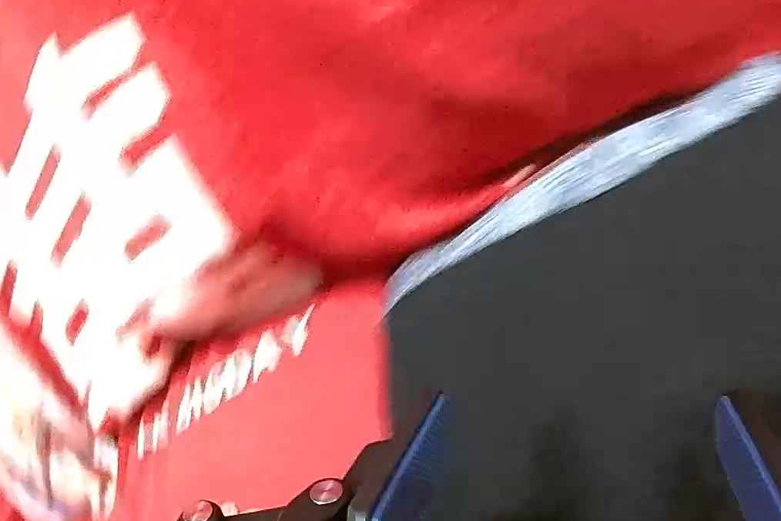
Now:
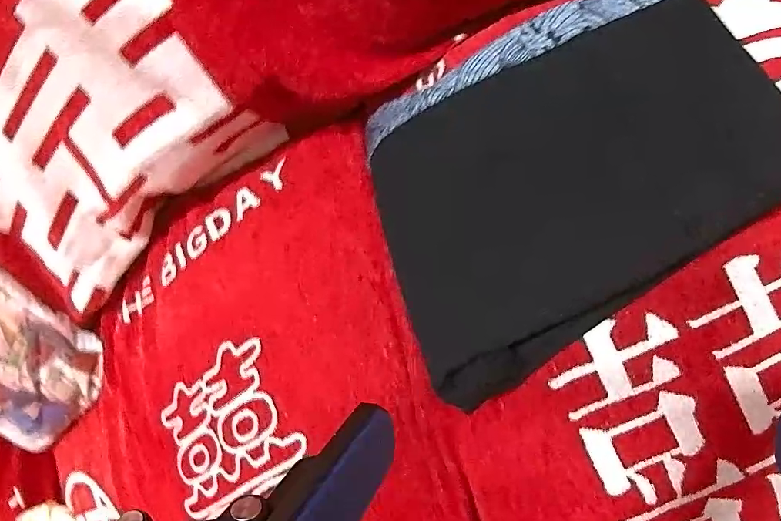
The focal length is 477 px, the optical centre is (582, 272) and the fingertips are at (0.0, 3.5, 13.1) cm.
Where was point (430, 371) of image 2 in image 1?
out of view
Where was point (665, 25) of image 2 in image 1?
[770, 135]
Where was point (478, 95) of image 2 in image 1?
[532, 237]
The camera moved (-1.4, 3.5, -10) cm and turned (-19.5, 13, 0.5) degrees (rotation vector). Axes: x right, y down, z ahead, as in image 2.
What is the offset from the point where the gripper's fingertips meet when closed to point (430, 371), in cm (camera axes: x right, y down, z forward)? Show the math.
Match in image 1: out of view, so can't triangulate
Depth ≈ 26.6 cm
Right of the camera ≈ -8.9 cm
Down from the camera ≈ 5.8 cm
From the fingertips = (right, down, depth) - fingertips = (-8.9, 5.8, 26.6) - (0.0, 3.5, 13.1) = (-8.9, 2.3, 13.5) cm
Between the fingers? no
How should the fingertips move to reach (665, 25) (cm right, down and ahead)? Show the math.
Match in image 1: (770, 135)
Lens distortion: too large to triangulate
Depth ≈ 29.4 cm
Right of the camera ≈ 5.7 cm
Down from the camera ≈ -17.0 cm
From the fingertips = (right, down, depth) - fingertips = (5.7, -17.0, 29.4) - (0.0, 3.5, 13.1) = (5.7, -20.5, 16.3) cm
Between the fingers? no
